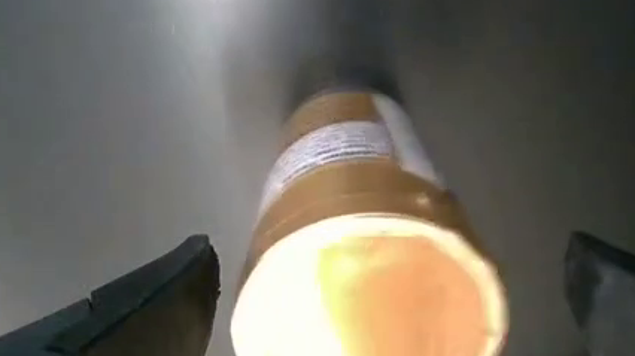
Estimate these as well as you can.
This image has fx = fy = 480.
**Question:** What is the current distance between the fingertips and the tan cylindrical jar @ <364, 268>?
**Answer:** 1.0 cm

